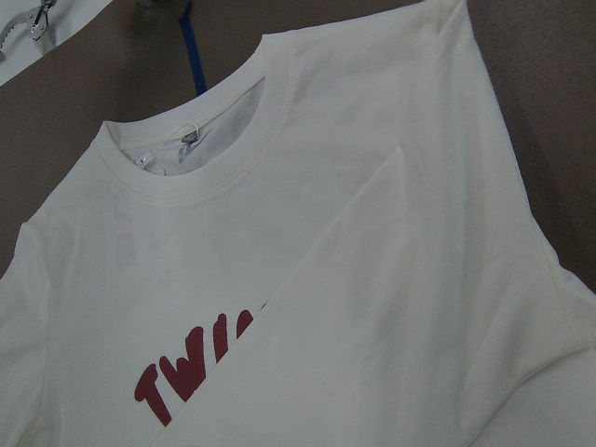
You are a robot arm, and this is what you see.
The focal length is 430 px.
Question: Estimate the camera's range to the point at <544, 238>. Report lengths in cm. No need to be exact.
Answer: Roughly 25cm.

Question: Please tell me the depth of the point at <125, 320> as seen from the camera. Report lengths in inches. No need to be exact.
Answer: Depth: 14in.

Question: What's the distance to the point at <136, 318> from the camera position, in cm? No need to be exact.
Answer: About 35cm.

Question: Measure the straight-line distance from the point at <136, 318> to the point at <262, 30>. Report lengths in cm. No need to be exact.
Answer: About 26cm apart.

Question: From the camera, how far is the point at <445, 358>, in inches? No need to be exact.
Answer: Its depth is about 10in.

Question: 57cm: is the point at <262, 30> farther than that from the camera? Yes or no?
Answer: No

